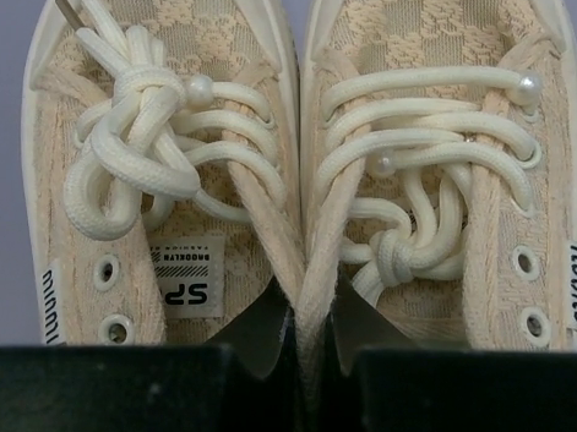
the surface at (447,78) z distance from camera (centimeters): 13
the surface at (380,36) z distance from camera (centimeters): 15
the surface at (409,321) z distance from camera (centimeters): 14
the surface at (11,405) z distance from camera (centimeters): 3
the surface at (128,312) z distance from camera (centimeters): 12
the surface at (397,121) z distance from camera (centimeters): 13
